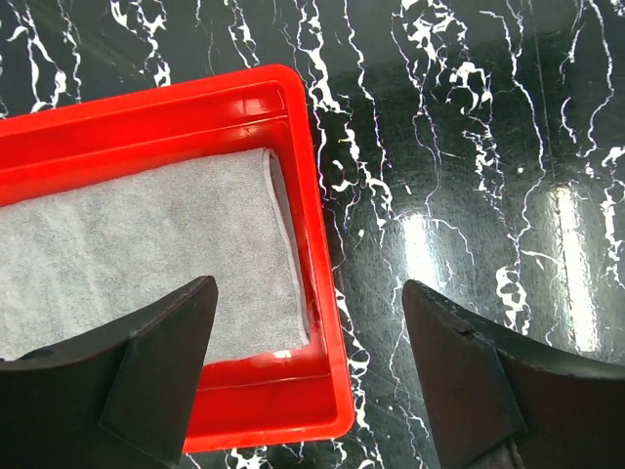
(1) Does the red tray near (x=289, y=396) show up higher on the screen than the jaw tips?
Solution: no
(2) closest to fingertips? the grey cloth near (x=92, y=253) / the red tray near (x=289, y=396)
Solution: the red tray
